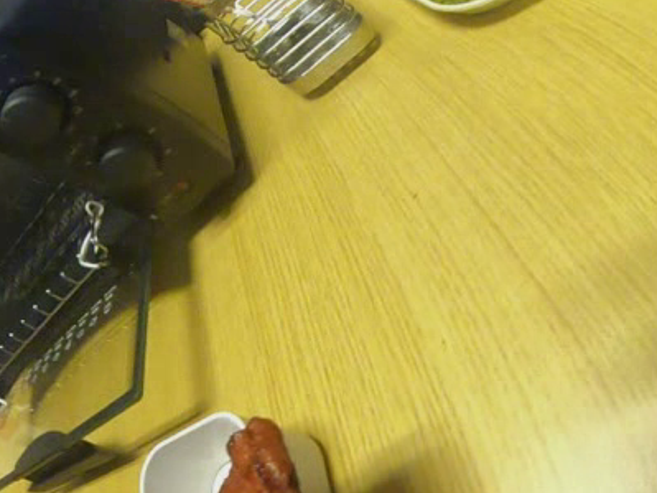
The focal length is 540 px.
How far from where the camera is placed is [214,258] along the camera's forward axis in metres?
0.32

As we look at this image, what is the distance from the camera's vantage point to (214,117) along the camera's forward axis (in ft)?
1.11

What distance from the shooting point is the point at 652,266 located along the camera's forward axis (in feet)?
0.47

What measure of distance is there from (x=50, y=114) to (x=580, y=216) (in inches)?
9.68

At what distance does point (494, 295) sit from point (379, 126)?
0.426 feet

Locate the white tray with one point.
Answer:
[185, 483]

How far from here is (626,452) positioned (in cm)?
12.0

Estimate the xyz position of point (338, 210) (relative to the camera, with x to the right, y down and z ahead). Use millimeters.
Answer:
(5, -20, 259)

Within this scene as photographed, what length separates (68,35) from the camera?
258 mm

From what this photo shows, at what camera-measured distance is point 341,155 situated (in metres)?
0.28

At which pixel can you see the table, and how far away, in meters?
(577, 266), 0.161 meters

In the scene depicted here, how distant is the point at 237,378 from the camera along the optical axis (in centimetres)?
24.7

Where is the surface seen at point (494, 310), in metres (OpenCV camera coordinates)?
(0.058, 0.023, 0.175)

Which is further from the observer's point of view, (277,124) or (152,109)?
(277,124)

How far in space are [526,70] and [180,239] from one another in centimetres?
25.2

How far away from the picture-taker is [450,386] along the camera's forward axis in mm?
171

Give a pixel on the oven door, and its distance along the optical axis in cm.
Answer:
(66,381), 29.4 cm

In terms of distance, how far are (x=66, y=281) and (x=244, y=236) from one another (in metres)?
0.12

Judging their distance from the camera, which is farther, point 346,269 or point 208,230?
point 208,230

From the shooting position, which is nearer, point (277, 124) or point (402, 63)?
point (402, 63)
